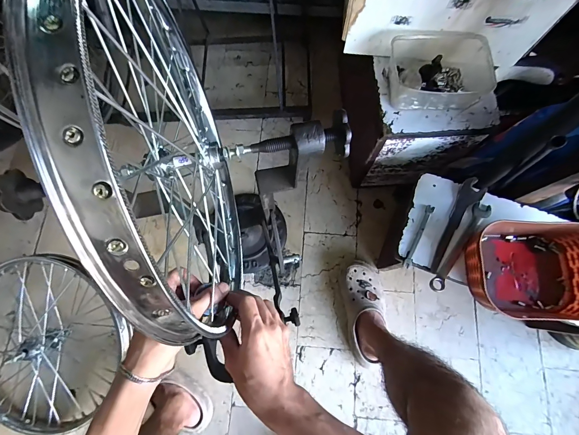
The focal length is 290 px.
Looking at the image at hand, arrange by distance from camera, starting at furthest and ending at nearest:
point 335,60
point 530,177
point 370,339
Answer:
point 335,60
point 370,339
point 530,177

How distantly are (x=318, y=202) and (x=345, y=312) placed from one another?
31.1 centimetres

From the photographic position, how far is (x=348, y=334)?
0.735m

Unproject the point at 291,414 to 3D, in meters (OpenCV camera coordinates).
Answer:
(0.002, 0.195, 0.289)

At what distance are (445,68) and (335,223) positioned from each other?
1.440ft

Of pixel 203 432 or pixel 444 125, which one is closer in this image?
pixel 444 125

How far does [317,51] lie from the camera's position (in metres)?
0.925

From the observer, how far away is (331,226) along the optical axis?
82.3cm

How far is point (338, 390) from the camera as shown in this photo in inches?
28.38

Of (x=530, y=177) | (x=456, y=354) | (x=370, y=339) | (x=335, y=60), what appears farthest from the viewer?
(x=335, y=60)

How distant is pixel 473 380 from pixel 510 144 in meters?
0.569

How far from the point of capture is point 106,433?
0.258m

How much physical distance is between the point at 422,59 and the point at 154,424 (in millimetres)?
854

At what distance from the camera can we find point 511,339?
73.7 centimetres

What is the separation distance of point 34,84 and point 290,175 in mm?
350

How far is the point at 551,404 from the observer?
0.698 m

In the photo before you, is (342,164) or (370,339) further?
(342,164)

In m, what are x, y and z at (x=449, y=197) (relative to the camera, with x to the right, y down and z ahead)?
(0.322, -0.040, 0.586)

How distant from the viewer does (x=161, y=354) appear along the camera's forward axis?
0.294m

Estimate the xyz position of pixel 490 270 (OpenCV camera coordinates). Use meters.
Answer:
(0.379, 0.100, 0.548)

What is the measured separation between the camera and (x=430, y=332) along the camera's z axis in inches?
29.28

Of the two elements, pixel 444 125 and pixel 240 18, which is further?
pixel 240 18

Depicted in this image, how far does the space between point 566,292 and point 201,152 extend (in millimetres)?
678
